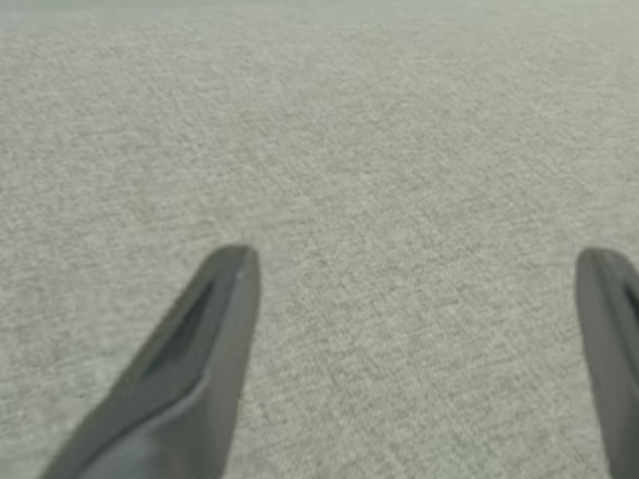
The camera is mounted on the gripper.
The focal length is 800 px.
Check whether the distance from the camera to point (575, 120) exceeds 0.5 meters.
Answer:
No
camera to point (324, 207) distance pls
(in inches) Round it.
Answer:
Maybe 8 inches.
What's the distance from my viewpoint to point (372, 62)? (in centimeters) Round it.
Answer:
It's 30 centimeters away.
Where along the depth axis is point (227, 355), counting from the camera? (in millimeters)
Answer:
The depth is 89 millimeters.
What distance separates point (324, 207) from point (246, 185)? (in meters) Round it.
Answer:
It comes to 0.02 meters.
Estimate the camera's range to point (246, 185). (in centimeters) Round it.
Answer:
It's 21 centimeters away.
